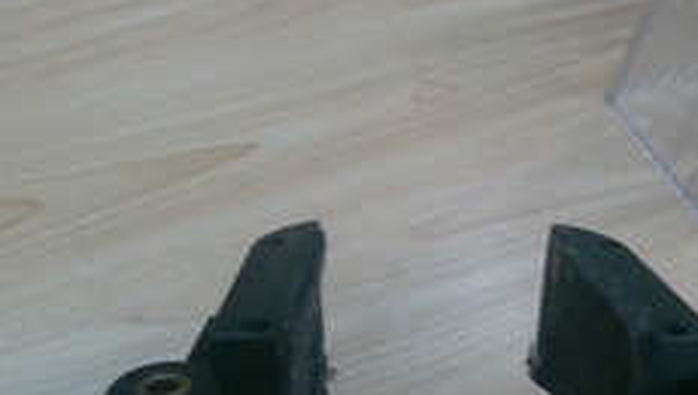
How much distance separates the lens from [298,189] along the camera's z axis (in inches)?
8.68

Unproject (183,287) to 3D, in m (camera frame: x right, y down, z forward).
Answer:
(-0.049, 0.027, 0.195)

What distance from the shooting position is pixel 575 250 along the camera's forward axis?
0.096 metres

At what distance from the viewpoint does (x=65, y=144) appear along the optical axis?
8.77 inches

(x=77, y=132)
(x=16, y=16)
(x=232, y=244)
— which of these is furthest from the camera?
(x=16, y=16)

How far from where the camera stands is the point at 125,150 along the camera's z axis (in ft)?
0.735

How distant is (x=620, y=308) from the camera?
0.260 feet

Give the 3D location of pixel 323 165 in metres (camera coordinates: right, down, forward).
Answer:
(-0.009, -0.010, 0.228)

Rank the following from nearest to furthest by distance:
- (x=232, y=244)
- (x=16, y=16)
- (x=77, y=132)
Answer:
(x=232, y=244) → (x=77, y=132) → (x=16, y=16)

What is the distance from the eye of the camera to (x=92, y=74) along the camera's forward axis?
243mm

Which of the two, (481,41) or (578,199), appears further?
(481,41)

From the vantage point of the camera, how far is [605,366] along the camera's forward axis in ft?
0.269

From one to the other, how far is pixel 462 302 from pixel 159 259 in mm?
93

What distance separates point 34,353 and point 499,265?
0.458 ft

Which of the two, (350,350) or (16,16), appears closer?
(350,350)

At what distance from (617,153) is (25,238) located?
0.674 feet

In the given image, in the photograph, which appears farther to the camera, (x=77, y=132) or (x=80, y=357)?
(x=77, y=132)

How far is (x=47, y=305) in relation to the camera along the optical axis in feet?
0.614

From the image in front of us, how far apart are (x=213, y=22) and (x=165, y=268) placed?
11.3 centimetres

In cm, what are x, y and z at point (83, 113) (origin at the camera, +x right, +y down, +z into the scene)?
(-9.1, -2.8, 23.1)

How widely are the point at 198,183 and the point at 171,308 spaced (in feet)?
0.151

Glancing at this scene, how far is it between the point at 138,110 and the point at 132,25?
0.148 feet

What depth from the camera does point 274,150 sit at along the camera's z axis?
230 mm
